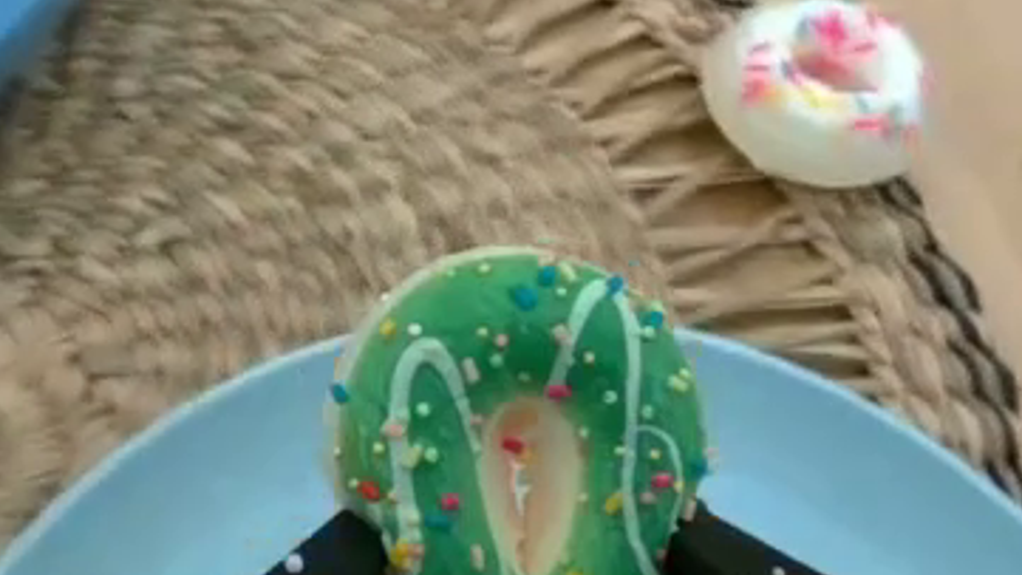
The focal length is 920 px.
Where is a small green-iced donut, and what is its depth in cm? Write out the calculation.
Pixel: (516, 406)
Endpoints: (385, 540), (704, 440)
Apparent size = sqrt((704 - 385)**2 + (540 - 440)**2) = 334 px
Actual size ~ 3.4 cm
Distance from the camera = focal length * actual size / apparent size = 920 * 3.4 / 334 = 9.4 cm
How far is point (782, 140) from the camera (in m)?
0.186
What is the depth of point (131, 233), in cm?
17.9
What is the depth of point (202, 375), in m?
0.165
